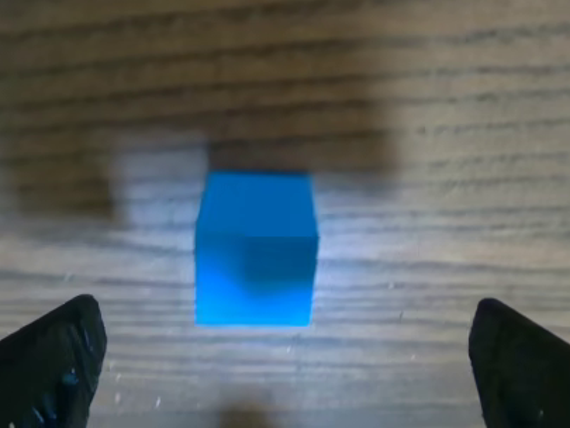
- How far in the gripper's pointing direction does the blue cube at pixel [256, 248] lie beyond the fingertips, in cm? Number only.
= 0.6
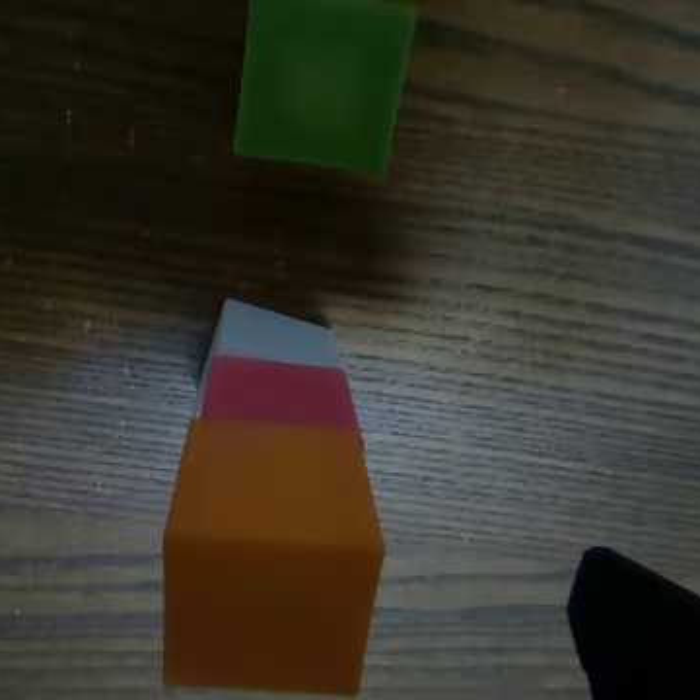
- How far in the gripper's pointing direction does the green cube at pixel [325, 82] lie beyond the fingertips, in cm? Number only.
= 3.9
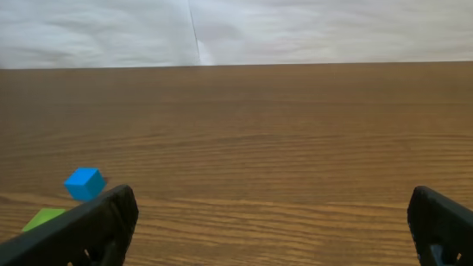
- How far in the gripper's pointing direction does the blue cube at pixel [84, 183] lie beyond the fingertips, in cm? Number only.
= 16.6
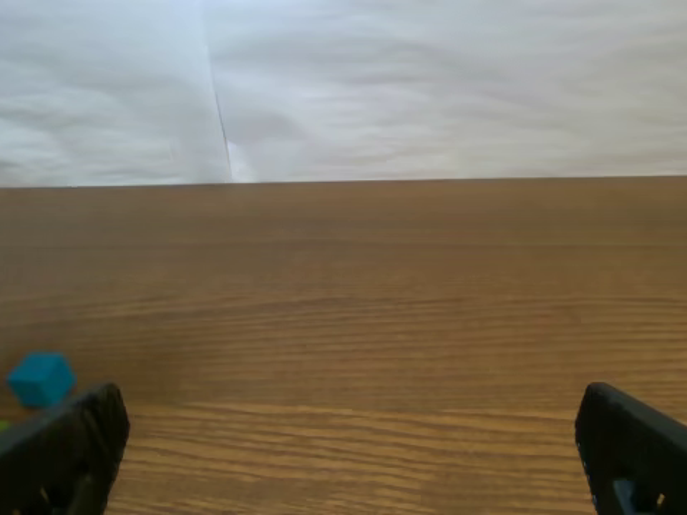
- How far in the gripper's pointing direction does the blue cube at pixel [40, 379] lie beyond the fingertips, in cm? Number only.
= 16.6
